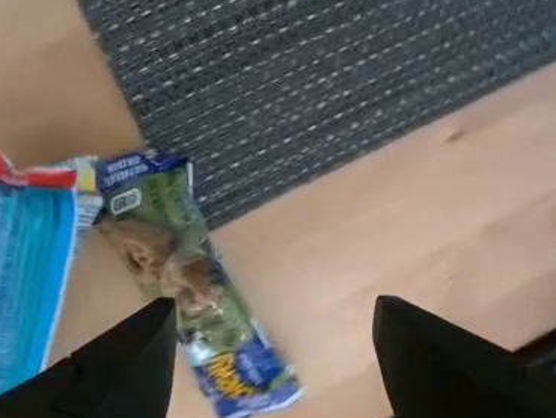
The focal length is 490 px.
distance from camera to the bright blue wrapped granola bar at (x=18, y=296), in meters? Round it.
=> 0.14 meters
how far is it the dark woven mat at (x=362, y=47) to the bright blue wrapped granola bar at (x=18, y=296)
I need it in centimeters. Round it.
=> 14 centimeters
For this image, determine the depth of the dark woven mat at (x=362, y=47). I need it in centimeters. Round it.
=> 18 centimeters
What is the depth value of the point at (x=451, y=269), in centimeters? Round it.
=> 25 centimeters
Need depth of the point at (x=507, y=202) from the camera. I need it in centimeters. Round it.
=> 25 centimeters
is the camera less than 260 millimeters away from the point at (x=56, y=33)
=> Yes
